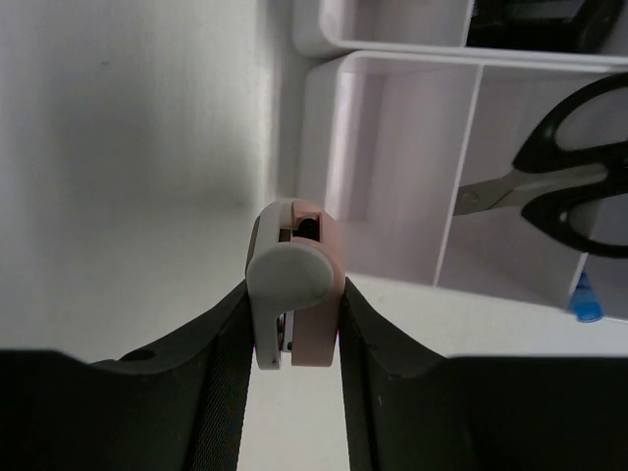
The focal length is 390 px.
> In the actual world, the point at x=83, y=201 is how far from the point at x=543, y=217? In inches, please. Return JSON.
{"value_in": 9.0}
> Give me the range from the camera to the point at x=234, y=403. In inches, please. Return JSON.
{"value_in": 4.1}
> Depth of the point at x=535, y=262 from the viewer? In inches, please. Return JSON.
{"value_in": 6.9}
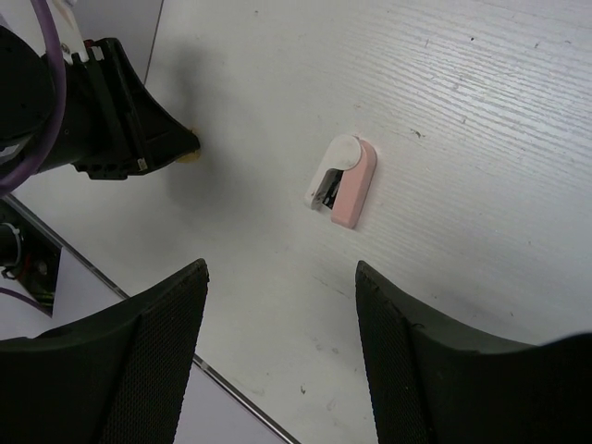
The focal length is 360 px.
> In the actual world, the point at x=249, y=40 is how far from the point at x=348, y=33? In inches, please. Return JSON.
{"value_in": 3.7}
> Give me the range from the camera to the point at x=344, y=141. In inches, please. Return JSON.
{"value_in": 10.2}
> Depth of the point at x=478, y=18 from the viewer? In inches, please. Return JSON.
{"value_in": 9.1}
